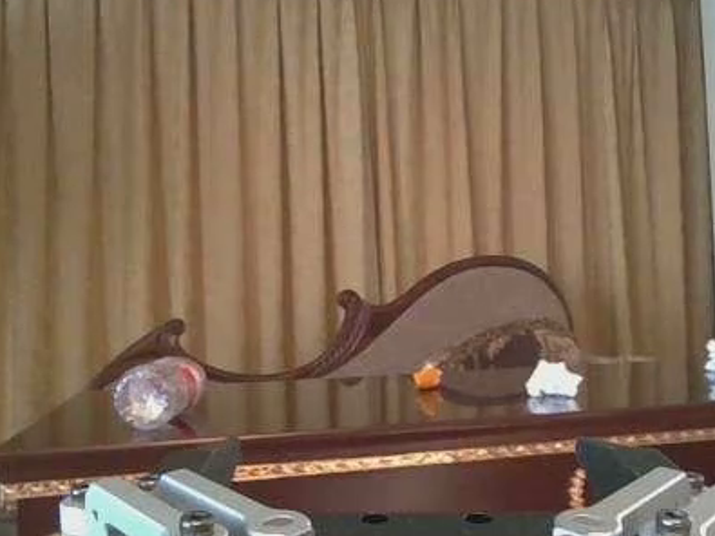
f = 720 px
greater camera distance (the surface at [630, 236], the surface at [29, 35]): The surface at [630, 236]
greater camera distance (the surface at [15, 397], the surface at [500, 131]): The surface at [500, 131]
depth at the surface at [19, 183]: 263 centimetres
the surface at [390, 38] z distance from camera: 301 centimetres
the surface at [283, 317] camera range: 280 centimetres
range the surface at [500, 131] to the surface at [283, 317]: 124 centimetres
